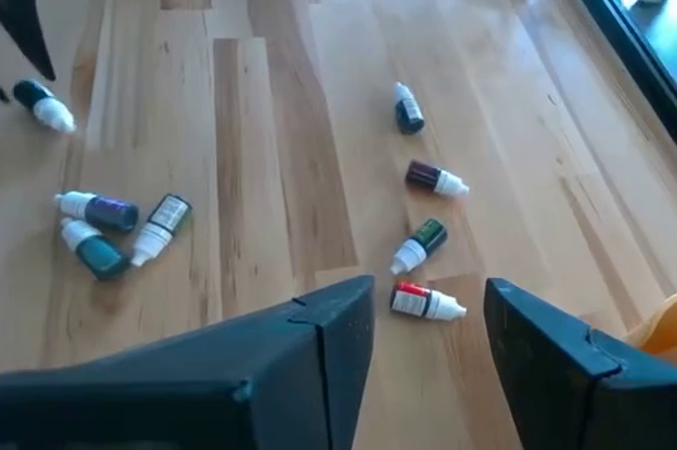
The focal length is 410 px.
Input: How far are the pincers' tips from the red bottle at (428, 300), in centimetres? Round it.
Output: I'd put it at 15 cm.
